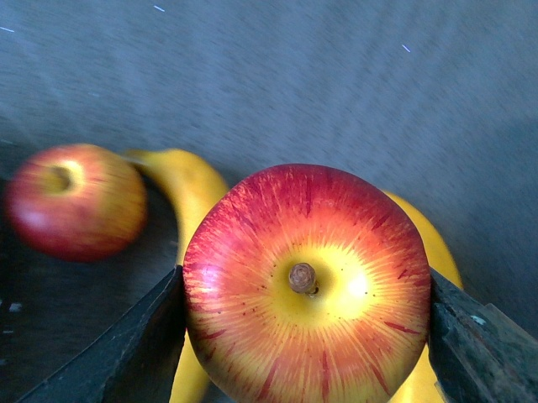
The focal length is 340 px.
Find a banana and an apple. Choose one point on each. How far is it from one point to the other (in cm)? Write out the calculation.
Banana: pixel (189, 182), depth ~ 21.4 cm
Apple: pixel (307, 269), depth ~ 7.9 cm
Gap across the image ~ 6.6 cm
Depth gap = 21.4 - 7.9 = 13.5 cm
Distance = sqrt(gap across the image**2 + depth gap**2) = sqrt(6.6**2 + 13.5**2) = 15.0 cm
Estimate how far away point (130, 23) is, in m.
0.35
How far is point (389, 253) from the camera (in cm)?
8.0
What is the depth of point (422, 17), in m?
0.40
